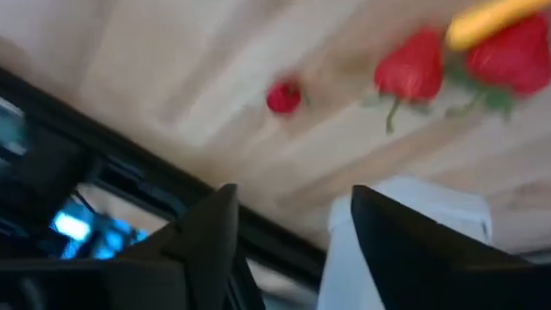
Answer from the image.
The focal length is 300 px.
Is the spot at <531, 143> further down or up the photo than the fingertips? up
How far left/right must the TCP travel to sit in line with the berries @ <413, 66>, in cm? 5.9 cm right
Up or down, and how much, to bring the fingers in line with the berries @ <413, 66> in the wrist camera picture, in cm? 4.1 cm up
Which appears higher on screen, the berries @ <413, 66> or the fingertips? the berries @ <413, 66>
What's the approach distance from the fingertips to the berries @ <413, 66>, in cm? 5.1 cm
